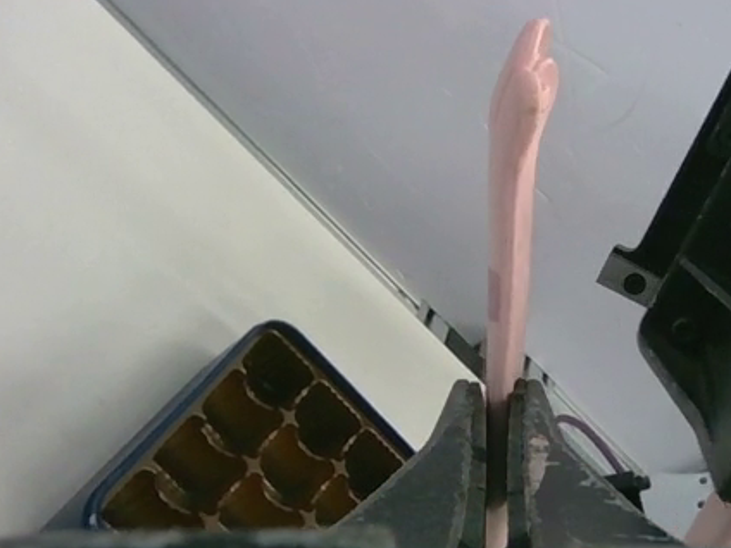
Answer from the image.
In terms of distance to the camera, between point column 714, row 119 and point column 547, row 267 the larger belongs to point column 547, row 267.
Looking through the camera, point column 709, row 340 is about 166 mm away.
A straight line from point column 645, row 419 to point column 709, row 340 would be 683 mm long.
Between point column 285, row 233 and point column 473, row 297, the one more in the foreground is point column 285, row 233.
